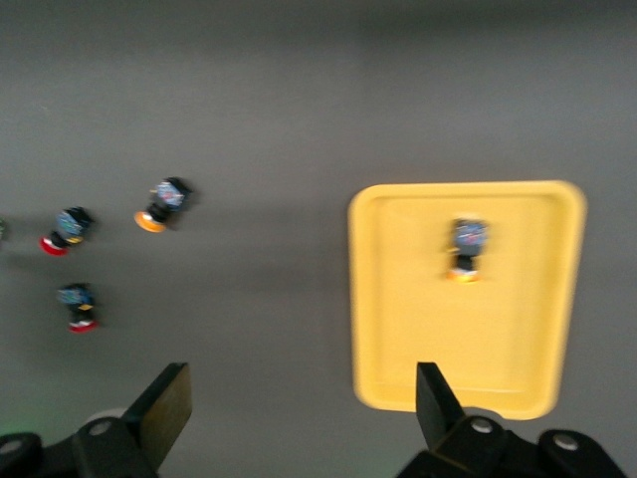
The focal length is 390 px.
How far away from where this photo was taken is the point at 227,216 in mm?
545

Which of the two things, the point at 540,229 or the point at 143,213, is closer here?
the point at 540,229

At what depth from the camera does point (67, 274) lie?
629 millimetres

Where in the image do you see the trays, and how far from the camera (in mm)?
(458, 334), 536 mm

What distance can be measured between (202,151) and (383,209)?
256 mm

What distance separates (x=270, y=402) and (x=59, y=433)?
46.6 centimetres

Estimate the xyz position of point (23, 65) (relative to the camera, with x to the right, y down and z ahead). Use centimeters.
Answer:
(-41.3, -24.3, 53.0)

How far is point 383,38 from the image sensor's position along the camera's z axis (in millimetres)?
440

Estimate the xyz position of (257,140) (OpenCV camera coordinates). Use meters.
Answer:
(-0.084, -0.130, 0.504)

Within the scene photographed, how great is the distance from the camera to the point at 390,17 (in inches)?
17.03

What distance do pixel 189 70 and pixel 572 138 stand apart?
1.547ft

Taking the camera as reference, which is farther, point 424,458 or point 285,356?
point 285,356

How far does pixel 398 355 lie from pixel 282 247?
0.231m

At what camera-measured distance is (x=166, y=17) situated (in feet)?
1.562

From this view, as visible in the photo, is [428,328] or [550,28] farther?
[428,328]

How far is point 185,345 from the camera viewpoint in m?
0.631

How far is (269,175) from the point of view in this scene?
516 millimetres

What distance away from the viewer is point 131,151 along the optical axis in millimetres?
541
